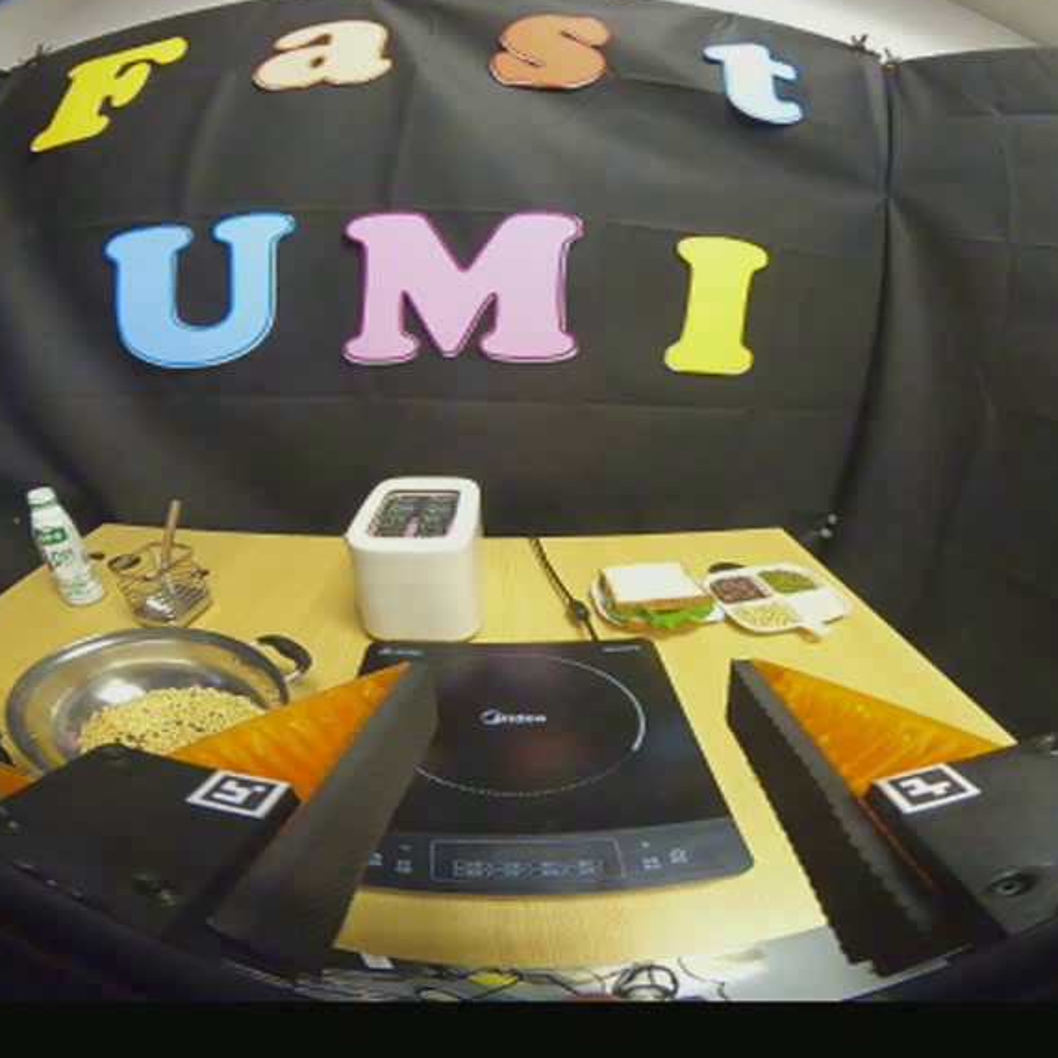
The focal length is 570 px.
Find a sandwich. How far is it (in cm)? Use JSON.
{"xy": [654, 599], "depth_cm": 60.1}
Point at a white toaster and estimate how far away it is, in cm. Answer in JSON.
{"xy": [415, 530], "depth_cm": 55.7}
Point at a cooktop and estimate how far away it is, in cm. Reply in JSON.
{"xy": [564, 803], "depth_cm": 33.5}
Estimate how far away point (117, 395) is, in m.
0.739
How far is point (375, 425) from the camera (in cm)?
93.1
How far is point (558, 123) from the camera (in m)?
0.774
